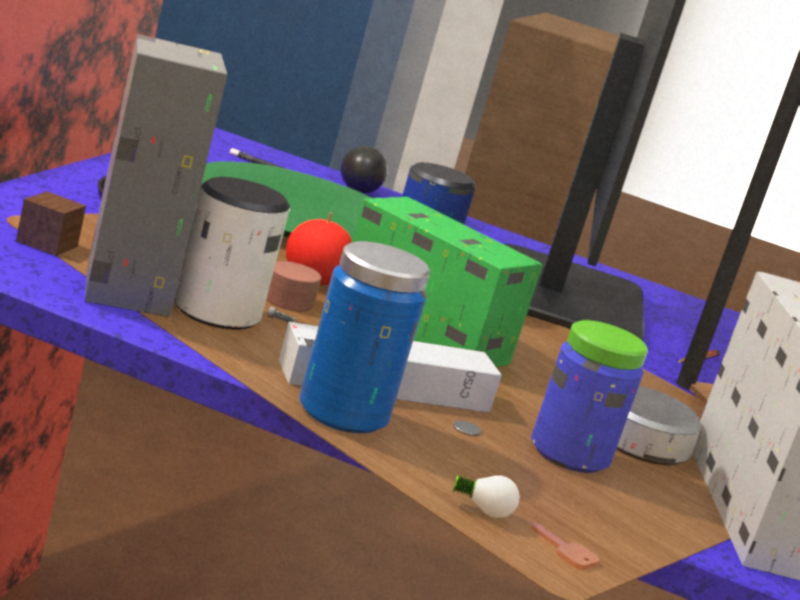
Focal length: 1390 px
Looking at this photo, what's the depth of the jar at x=364, y=337 (inches)? Digits only.
39

So how far is the coin at x=467, y=428 from the box at x=461, y=276 (inches)? Digits only.
6

Where along the depth axis is the coin at x=467, y=428, counting from the camera (inches)? Digits only.
43

Quick one: the box at x=461, y=276 or the surface at x=577, y=221, which is farther out from the camera?
surface at x=577, y=221

What distance is the surface at x=106, y=300 from the camera at (inches)? Digits only.
44

how far away is the jar at x=364, y=337 from the surface at x=577, y=221
Use inches. Digits only.
20

